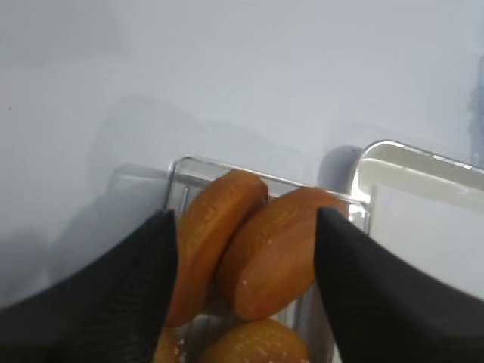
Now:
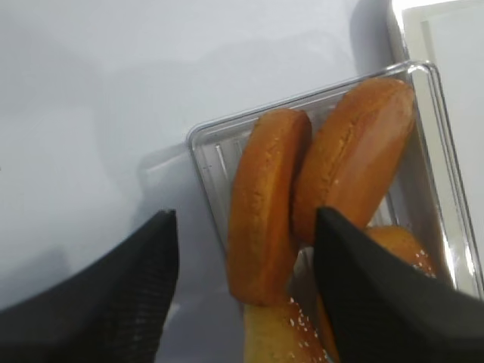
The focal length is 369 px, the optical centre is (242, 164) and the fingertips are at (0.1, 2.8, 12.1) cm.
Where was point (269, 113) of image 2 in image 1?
[243, 169]
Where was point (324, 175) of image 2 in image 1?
[263, 230]
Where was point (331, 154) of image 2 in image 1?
[275, 218]
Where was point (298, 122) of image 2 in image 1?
[261, 187]
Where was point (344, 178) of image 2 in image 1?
[277, 242]
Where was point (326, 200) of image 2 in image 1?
[256, 252]
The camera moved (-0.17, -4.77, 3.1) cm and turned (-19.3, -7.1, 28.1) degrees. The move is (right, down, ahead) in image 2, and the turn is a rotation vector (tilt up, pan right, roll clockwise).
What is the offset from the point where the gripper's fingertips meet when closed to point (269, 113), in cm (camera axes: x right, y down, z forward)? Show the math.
Match in image 1: (243, 169)
Lens distortion: small
Corrected for the turn = (243, 169) rotated by (19.3, 7.1, -28.1) degrees = (260, 32)
Parallax in y = 32 - 113 = -81 px
Pixels from centre = 32 - 164 = -132 px
Depth = (focal length * move down - pixels from centre * move ahead) / parallax = (369 * (-4.77) - (-132) * 3.1) / (-81) = (-1760.13 - (-409.2)) / (-81) = -1350.93 / (-81) = 16.7 cm
Right of the camera = (x - centre x) * depth / focal length = (269 - 242) * 16.7 / 369 = 1.2 cm
Down from the camera = (y - centre y) * depth / focal length = (113 - 164) * 16.7 / 369 = -2.3 cm
From the fingertips = (right, down, depth) - fingertips = (1.2, -2.3, 16.7) - (0.1, 2.8, 12.1) = (1.1, -5.1, 4.6) cm
Between the fingers? no
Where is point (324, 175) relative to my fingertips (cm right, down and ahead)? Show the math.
Match in image 1: (263, 230)
Lens distortion: small
Corrected for the turn = (263, 230) rotated by (19.3, 7.1, -28.1) degrees = (307, 80)
Parallax in y = 80 - 175 = -95 px
Pixels from centre = 80 - 164 = -84 px
Depth = (focal length * move down - pixels from centre * move ahead) / parallax = (369 * (-4.77) - (-84) * 3.1) / (-95) = (-1760.13 - (-260.4)) / (-95) = -1499.73 / (-95) = 15.8 cm
Right of the camera = (x - centre x) * depth / focal length = (324 - 242) * 15.8 / 369 = 3.5 cm
Down from the camera = (y - centre y) * depth / focal length = (175 - 164) * 15.8 / 369 = 0.5 cm
From the fingertips = (right, down, depth) - fingertips = (3.5, 0.5, 15.8) - (0.1, 2.8, 12.1) = (3.4, -2.3, 3.7) cm
Between the fingers? no
